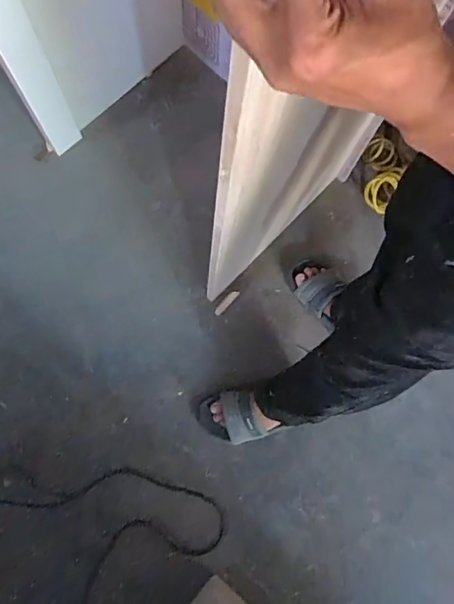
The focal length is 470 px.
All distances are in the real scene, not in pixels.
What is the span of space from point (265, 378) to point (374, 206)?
1.671 feet

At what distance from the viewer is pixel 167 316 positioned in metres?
1.123

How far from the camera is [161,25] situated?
120.3 centimetres

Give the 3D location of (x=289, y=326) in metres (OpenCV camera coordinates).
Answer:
(0.147, 0.058, 1.100)

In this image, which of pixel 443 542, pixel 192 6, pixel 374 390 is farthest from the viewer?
pixel 192 6

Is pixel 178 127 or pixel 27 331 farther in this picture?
pixel 178 127

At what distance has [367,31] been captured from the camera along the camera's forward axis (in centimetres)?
22.5

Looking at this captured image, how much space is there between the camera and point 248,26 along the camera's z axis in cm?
23.8

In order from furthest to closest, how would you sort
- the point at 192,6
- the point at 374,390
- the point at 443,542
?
the point at 192,6
the point at 443,542
the point at 374,390

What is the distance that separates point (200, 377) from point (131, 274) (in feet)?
0.988

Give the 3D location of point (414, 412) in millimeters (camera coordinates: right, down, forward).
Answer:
(444, 261, 1107)

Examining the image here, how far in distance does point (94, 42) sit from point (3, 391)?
33.52 inches

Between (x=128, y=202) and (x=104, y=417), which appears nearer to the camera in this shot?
(x=104, y=417)

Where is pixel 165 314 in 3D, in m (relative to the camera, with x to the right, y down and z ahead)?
(-0.148, 0.031, 1.123)

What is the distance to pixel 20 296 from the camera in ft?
3.677

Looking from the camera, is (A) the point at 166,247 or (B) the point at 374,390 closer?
(B) the point at 374,390

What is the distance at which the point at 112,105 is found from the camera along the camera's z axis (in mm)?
1235

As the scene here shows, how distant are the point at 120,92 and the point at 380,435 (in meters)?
1.088

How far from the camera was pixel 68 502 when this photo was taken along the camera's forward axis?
3.197 feet

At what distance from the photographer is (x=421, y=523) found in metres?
1.029

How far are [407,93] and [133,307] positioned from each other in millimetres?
943

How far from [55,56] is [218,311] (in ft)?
2.336

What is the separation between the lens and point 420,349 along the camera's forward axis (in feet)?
1.636
